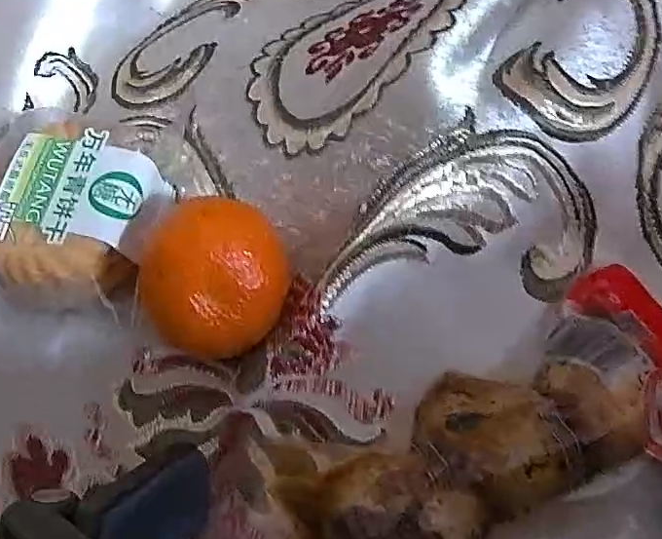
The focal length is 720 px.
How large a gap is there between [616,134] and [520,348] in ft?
0.195

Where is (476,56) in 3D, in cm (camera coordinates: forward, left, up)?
(18.0, -3.6, 5.5)

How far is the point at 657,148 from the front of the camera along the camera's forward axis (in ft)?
0.559

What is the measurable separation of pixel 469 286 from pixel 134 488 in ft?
0.323

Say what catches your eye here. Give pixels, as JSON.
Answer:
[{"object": "clear snack packet", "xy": [439, 489]}]

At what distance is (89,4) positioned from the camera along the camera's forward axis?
0.814ft

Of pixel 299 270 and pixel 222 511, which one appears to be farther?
pixel 299 270

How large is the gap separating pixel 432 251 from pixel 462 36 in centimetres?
5.7

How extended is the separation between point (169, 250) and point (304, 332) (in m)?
0.038

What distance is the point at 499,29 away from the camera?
0.186 m

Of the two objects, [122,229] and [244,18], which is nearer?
[122,229]

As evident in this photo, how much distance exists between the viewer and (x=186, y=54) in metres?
0.237

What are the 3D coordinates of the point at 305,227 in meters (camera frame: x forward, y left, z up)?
(0.180, 0.006, 0.010)

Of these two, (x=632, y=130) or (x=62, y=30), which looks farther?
(x=62, y=30)

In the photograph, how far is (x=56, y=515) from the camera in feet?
0.287

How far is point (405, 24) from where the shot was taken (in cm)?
19.1

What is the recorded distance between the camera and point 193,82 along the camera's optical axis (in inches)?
8.63

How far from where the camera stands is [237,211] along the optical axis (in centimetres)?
17.3
